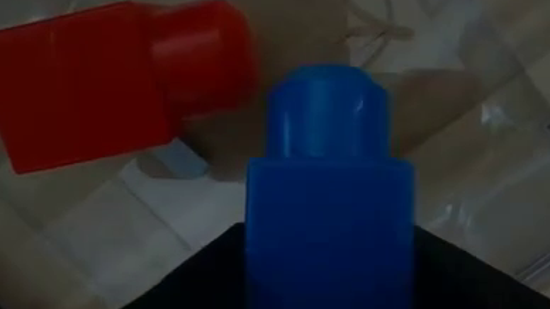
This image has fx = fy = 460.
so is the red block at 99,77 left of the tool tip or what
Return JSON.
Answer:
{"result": true}
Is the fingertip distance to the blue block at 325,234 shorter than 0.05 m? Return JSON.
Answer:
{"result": true}
